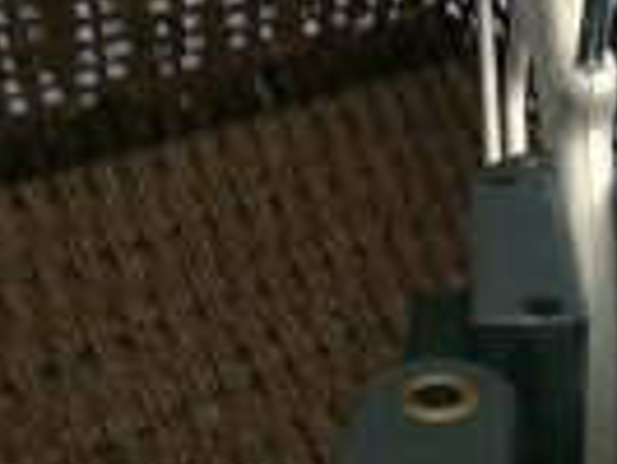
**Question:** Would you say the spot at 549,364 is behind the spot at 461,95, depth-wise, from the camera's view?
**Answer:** No

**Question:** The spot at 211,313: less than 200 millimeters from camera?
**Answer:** No

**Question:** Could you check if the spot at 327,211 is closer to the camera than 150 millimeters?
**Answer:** No

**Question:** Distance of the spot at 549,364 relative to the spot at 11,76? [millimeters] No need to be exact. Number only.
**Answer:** 262

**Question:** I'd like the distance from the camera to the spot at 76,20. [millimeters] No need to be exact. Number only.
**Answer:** 303

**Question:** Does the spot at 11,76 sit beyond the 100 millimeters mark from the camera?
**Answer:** Yes

